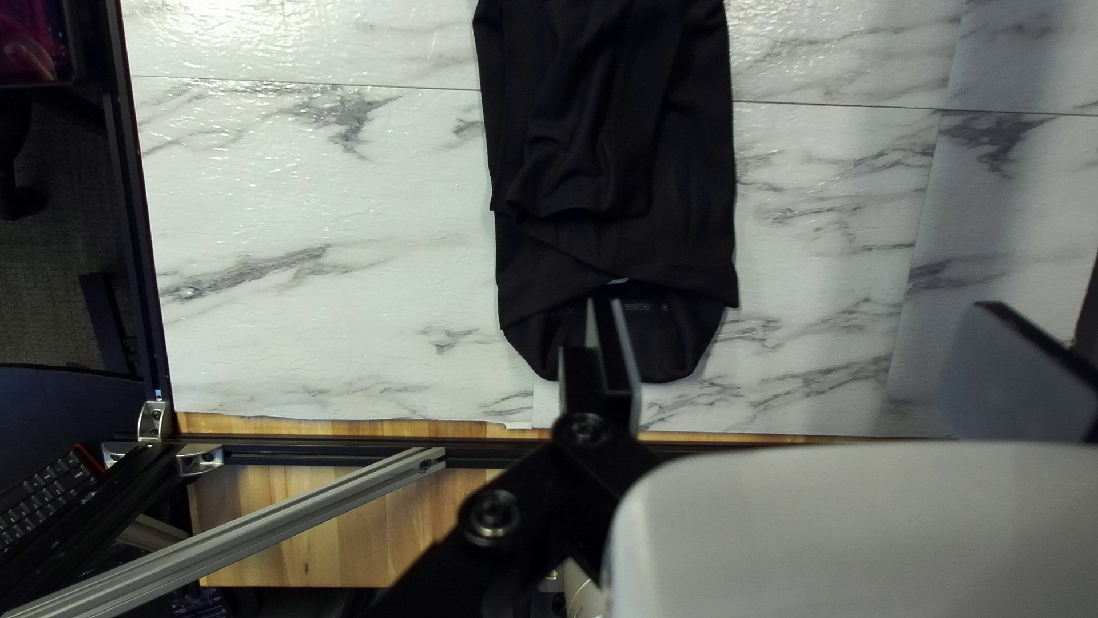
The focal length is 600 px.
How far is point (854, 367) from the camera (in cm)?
52.0
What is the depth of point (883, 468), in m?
0.077
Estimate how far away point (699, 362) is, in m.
0.515
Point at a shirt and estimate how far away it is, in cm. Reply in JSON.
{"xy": [617, 245], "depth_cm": 44.8}
